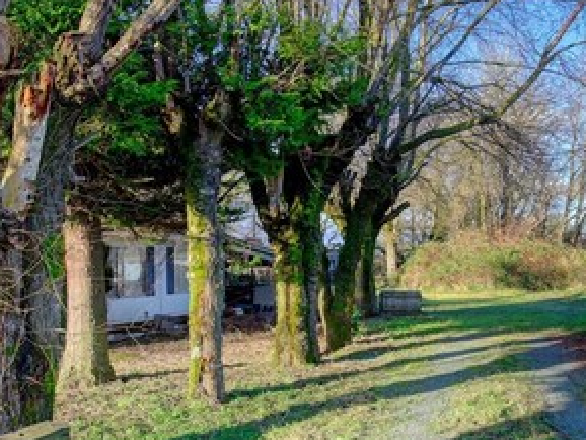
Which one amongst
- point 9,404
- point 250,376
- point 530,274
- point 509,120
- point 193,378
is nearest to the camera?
point 9,404

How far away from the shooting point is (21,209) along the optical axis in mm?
4958

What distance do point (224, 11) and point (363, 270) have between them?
11263 mm

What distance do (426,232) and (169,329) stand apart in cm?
2347

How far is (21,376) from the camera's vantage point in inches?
192

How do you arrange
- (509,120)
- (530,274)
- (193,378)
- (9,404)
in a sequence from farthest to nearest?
(530,274) > (509,120) > (193,378) > (9,404)

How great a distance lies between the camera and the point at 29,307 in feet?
16.3

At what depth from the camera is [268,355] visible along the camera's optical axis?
1232cm

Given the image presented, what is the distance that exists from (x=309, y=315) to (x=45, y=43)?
578 cm

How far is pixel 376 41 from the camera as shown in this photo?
10.1 meters

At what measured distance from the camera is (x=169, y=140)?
916cm

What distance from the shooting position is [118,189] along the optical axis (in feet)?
36.6

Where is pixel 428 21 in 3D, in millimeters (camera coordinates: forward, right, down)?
(11298, 2335, -3371)

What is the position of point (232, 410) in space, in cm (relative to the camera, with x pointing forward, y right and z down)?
(732, -66, 212)

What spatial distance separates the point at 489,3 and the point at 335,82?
256cm

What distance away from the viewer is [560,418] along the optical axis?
6.30 metres

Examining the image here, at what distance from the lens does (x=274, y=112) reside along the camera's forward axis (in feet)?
28.6

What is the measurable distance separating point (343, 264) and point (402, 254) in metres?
25.3

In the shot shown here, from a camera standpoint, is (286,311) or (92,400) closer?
(92,400)

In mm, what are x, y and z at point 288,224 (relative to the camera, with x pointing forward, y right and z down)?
(10935, -45, 80)

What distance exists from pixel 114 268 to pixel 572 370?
13.3 metres

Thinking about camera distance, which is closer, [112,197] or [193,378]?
[193,378]

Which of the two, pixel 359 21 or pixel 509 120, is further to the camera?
pixel 509 120
